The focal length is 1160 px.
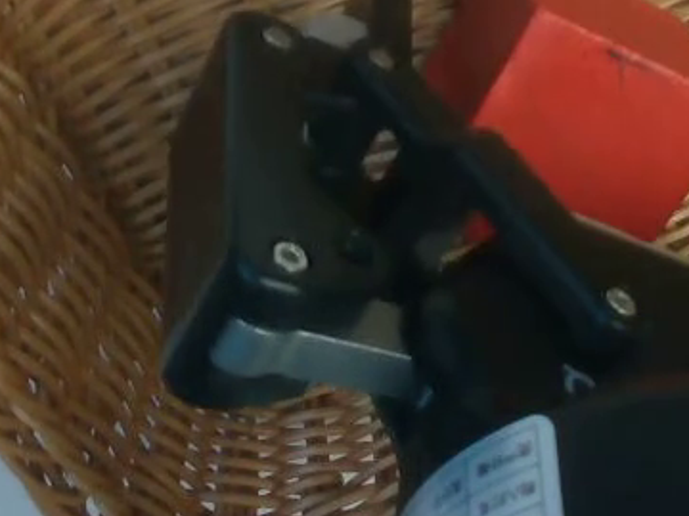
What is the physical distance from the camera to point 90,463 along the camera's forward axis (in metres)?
0.277

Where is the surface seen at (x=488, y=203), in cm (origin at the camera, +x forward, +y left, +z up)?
(16.2, -2.0, 0.8)

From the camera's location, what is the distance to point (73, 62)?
0.887ft

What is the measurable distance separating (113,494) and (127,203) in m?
0.070

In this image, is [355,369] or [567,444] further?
[355,369]

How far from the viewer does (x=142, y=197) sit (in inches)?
11.43

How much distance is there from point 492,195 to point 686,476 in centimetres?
5.9

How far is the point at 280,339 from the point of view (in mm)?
145

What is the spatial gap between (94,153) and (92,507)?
84mm

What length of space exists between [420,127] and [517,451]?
0.069m

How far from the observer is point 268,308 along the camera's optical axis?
0.144m

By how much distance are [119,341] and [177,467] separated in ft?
0.117

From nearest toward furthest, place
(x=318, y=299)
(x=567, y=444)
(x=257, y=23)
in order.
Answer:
1. (x=567, y=444)
2. (x=318, y=299)
3. (x=257, y=23)

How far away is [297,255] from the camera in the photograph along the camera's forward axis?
148 millimetres

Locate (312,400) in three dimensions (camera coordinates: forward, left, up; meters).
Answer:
(0.321, 0.009, -0.039)

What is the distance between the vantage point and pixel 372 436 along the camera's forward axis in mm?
308

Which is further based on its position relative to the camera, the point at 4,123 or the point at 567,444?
the point at 4,123

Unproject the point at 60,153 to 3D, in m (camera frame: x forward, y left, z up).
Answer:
(0.278, 0.066, 0.024)

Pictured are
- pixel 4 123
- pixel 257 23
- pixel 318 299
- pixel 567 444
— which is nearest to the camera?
pixel 567 444

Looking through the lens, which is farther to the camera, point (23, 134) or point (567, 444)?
point (23, 134)

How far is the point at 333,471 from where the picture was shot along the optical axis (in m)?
0.305

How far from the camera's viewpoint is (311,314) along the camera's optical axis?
14.6cm
